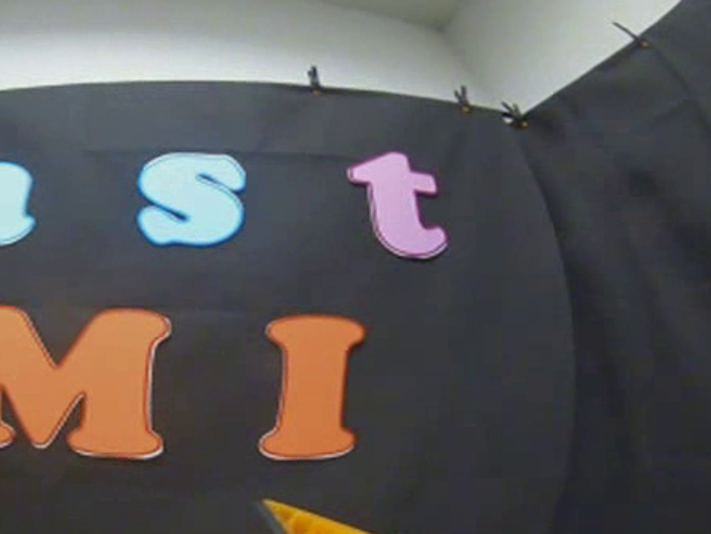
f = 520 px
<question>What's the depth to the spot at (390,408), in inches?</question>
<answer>32.1 inches</answer>
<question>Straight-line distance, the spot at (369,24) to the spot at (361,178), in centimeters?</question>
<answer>119.2 centimeters</answer>
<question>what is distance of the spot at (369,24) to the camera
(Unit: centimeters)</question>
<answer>178.6 centimeters</answer>
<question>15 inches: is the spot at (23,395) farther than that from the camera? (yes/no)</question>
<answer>Yes</answer>
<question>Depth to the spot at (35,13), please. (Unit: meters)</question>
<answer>1.254 meters</answer>
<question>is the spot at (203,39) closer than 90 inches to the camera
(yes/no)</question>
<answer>Yes</answer>
